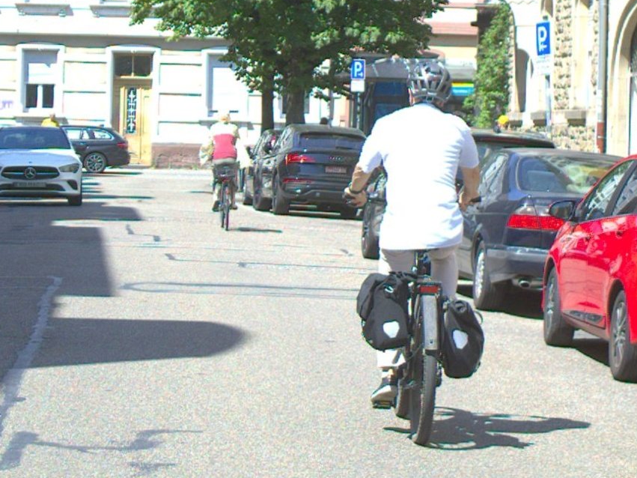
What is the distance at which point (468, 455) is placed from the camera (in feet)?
40.2

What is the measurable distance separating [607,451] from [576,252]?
6036mm

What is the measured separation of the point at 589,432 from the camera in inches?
534

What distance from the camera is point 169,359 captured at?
653 inches

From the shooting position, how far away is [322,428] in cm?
1313

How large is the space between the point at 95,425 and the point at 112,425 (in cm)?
11

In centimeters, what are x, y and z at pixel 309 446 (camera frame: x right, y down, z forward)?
(-4, 98, 1224)

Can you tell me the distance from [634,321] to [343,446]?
4.78m

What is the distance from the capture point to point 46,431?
1264 centimetres

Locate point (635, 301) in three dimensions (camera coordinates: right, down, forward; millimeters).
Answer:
(2057, 403, 16881)

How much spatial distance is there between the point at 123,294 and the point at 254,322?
10.3 ft

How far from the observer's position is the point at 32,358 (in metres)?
16.4

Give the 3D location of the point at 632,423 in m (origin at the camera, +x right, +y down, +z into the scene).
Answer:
(1.72, 1.00, 14.21)

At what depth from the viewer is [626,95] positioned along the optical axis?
3815 centimetres

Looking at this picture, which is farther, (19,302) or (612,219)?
(19,302)

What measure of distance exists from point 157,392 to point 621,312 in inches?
157

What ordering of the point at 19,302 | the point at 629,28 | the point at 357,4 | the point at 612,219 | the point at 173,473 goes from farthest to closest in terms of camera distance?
the point at 357,4
the point at 629,28
the point at 19,302
the point at 612,219
the point at 173,473

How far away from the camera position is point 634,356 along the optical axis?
16.5 meters

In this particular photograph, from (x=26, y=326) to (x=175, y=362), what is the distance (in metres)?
2.91

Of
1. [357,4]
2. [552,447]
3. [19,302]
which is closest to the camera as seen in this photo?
[552,447]

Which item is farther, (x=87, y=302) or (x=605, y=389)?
(x=87, y=302)

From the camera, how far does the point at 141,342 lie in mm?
17655

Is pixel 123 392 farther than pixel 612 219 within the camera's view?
No
